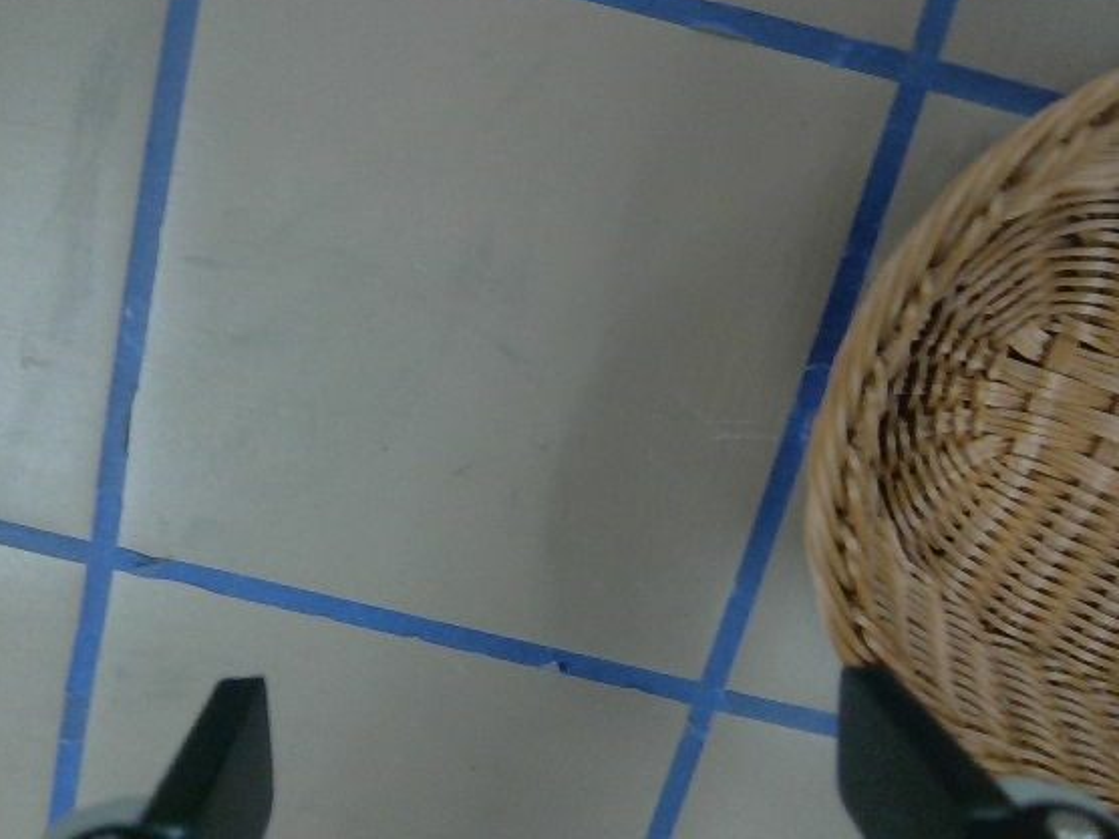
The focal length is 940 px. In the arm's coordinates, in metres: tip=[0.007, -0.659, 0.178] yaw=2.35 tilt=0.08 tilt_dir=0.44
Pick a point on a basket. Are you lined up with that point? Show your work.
Basket: at (965, 501)
Going straight down, the gripper lands at: (526, 425)
Gap right in the image ≈ 0.153 m
Gap up in the image ≈ -0.029 m
Image right, in the arm's axes = (cos(yaw), sin(yaw)) = (cos(2.35), sin(2.35)) = (-0.703, 0.711)
Image up, in the arm's axes = (-sin(yaw), cos(yaw)) = (-0.711, -0.703)
Move = gap right · image right + gap up · image up = 0.153 · (-0.703, 0.711) + (-0.029) · (-0.711, -0.703) = (-0.087, 0.129) m
Goal = tip + move = (0.007, -0.659) + (-0.087, 0.129) = (-0.080, -0.530) m
Length of the move = √((-0.087)² + 0.129²) = 0.156 m
Lined up (within 0.02 m)? 0.156 ≥ 0.02, so no
